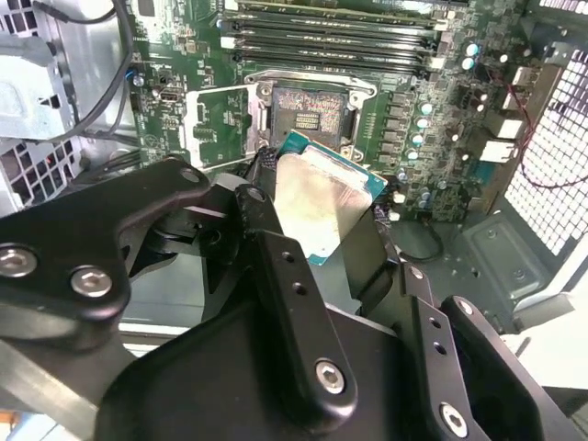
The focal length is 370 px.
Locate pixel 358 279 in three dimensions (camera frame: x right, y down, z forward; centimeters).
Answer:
(2.5, 2.3, 13.6)

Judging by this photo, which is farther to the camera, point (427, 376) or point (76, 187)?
point (76, 187)

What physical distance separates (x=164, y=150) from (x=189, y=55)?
3.33 inches

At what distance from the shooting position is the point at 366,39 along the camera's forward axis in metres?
0.261

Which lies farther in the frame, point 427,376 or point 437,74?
point 437,74

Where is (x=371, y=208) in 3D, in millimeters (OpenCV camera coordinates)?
(33, -4, 150)

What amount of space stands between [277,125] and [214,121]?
52 millimetres

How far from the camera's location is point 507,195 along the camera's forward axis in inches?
11.40

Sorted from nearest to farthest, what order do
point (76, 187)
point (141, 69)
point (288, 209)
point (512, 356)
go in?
1. point (512, 356)
2. point (288, 209)
3. point (141, 69)
4. point (76, 187)

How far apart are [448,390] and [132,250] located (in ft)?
0.250

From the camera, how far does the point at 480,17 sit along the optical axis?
253 millimetres

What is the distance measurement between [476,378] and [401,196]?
23.7 cm

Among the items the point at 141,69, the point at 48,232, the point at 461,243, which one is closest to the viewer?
the point at 48,232

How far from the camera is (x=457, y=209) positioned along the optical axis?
1.139 ft

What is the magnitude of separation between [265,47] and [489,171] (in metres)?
0.211

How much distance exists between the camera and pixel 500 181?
0.298m

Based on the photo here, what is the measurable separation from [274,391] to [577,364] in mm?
270

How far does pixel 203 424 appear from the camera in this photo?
0.053 m

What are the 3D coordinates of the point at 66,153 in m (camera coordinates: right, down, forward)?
(-0.196, -0.057, 0.314)

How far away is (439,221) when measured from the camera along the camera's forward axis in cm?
35.6

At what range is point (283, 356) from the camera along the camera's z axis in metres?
0.064

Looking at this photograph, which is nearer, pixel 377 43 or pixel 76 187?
pixel 377 43

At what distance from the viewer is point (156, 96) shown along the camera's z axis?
10.98 inches
